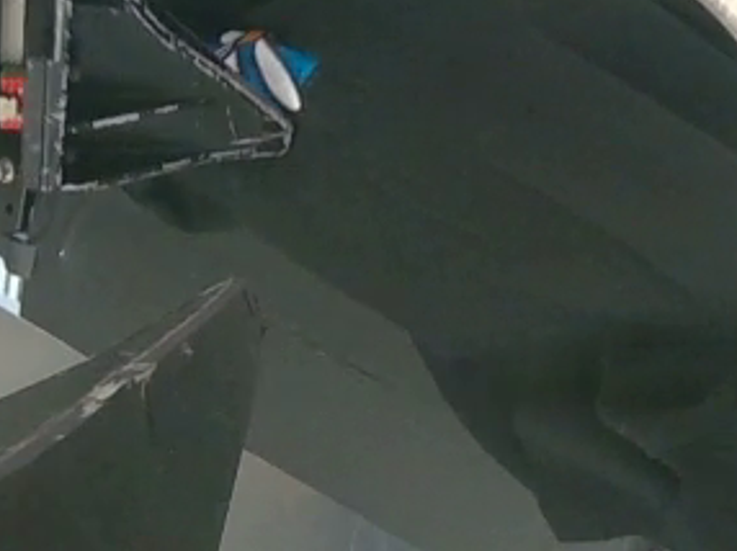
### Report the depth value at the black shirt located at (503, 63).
36.6 cm.

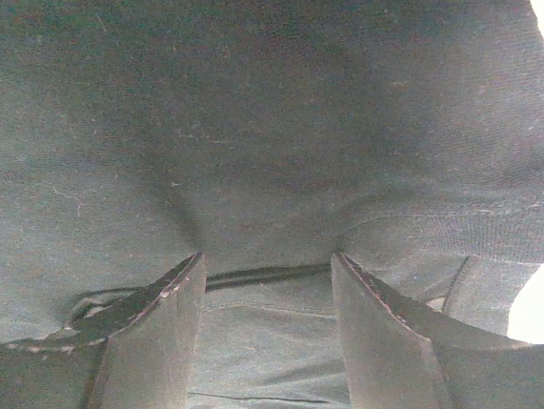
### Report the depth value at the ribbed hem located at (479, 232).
13.2 cm.

